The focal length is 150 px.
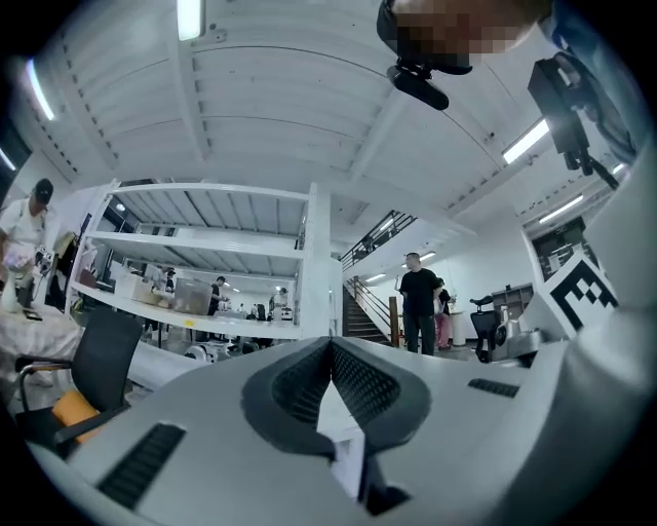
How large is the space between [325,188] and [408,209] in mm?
1313

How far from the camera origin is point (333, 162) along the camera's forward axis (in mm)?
1745

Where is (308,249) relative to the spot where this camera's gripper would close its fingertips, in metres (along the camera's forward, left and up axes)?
(0.750, 0.116, 0.136)

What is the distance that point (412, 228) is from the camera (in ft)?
10.276

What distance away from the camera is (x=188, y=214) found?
3.448 feet

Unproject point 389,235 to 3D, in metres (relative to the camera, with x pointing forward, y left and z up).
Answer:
(4.340, -1.825, 0.827)

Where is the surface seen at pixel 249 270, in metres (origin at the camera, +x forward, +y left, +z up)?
(1.220, 0.654, -0.059)

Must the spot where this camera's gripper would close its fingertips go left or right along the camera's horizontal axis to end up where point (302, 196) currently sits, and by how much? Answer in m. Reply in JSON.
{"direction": "left", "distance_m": 0.176}

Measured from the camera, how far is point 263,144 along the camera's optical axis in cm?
145.5

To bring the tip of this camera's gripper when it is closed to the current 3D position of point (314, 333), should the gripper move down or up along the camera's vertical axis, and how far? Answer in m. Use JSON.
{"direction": "down", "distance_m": 0.476}

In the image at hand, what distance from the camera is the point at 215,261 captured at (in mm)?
1002

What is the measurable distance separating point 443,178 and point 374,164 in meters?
1.094

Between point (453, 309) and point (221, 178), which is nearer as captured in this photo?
point (221, 178)

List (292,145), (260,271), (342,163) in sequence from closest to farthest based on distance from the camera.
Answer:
(260,271) < (292,145) < (342,163)

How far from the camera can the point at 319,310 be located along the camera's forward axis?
1.183 metres

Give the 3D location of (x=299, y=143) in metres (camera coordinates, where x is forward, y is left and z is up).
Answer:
(1.487, 0.324, 1.376)

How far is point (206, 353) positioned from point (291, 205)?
1463 mm

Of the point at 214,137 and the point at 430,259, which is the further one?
the point at 430,259

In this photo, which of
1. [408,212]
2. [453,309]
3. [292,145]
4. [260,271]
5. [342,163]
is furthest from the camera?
[453,309]

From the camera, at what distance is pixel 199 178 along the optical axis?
60.89 inches

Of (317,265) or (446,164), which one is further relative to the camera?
(446,164)

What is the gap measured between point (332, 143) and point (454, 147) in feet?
4.905

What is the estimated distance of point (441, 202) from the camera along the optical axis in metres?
2.239

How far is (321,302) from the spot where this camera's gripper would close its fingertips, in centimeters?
113.0

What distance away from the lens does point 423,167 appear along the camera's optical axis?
65.74 inches

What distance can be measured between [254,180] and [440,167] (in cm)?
247.9

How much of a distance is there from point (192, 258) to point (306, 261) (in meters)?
0.905
